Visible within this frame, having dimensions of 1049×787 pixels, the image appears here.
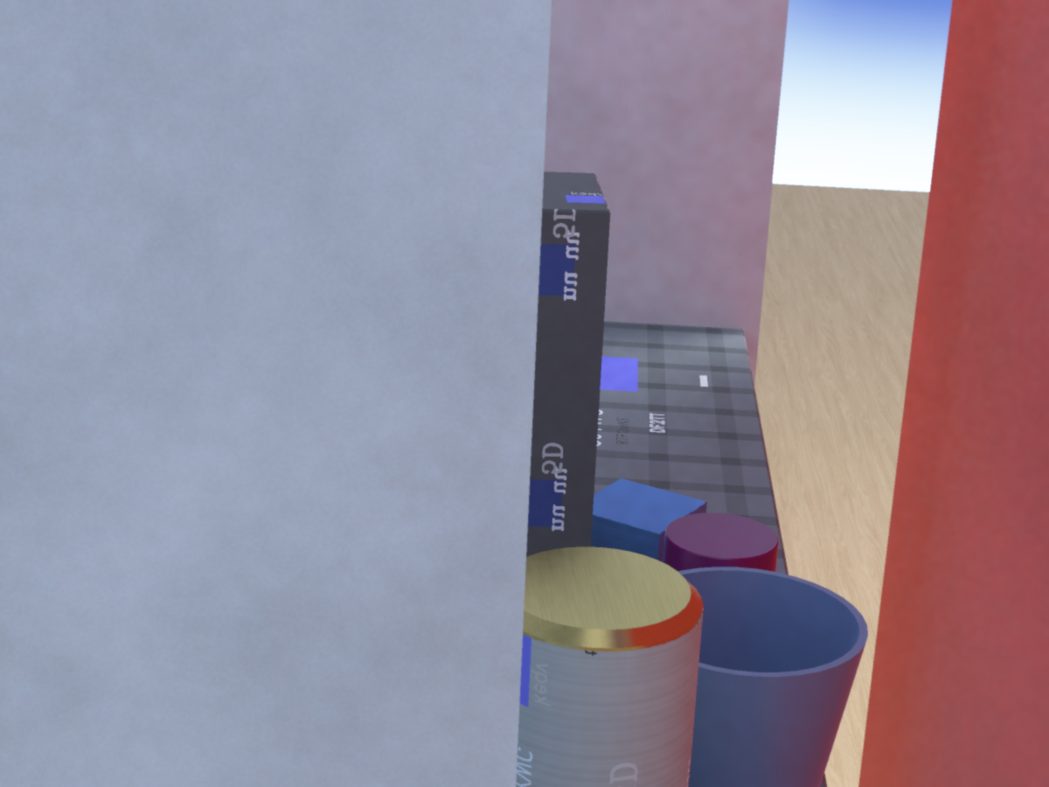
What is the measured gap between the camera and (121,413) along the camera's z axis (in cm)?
41.7

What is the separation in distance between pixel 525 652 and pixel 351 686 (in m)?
0.09

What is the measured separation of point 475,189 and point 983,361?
64.3 centimetres

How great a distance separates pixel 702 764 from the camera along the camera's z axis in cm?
62.5

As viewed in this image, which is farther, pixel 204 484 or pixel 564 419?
pixel 564 419

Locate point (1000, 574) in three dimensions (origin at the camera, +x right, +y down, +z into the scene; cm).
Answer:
(24.5, 9.3, 92.7)

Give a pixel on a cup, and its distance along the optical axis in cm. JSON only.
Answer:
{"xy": [770, 707], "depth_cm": 60.8}

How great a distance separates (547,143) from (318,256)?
0.79 metres

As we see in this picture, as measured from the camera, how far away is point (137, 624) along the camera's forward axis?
43.6 cm

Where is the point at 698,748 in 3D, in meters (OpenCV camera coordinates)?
(0.060, 0.122, 0.622)

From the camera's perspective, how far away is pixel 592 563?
22.39 inches

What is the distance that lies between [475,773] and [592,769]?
80 millimetres

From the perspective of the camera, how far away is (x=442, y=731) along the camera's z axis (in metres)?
0.46

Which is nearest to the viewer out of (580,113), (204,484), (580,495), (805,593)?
(204,484)

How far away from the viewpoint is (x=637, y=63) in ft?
3.82

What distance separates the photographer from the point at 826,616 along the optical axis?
66.3cm

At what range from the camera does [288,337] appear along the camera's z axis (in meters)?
0.42
